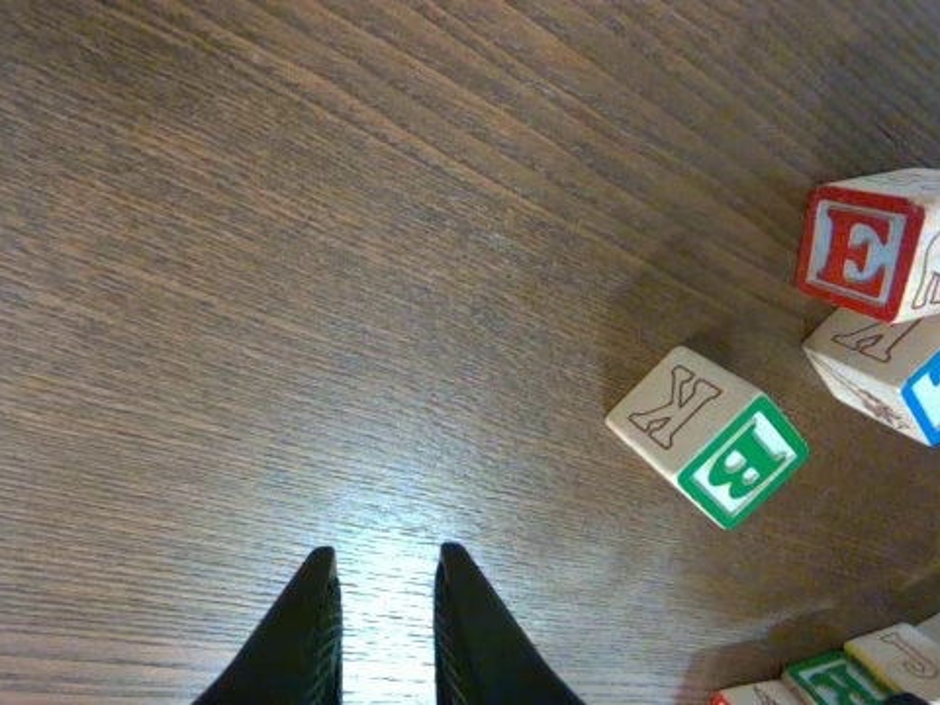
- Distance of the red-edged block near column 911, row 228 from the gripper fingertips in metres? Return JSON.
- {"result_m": 0.141}
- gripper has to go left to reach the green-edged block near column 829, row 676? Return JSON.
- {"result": false}
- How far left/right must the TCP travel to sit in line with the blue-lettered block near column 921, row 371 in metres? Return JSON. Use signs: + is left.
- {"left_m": -0.134}
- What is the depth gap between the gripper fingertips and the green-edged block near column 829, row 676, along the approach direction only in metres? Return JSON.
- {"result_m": 0.098}
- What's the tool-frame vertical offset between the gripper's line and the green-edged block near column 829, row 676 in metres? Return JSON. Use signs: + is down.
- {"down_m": 0.154}
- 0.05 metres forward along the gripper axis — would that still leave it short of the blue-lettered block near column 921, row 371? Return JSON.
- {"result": true}
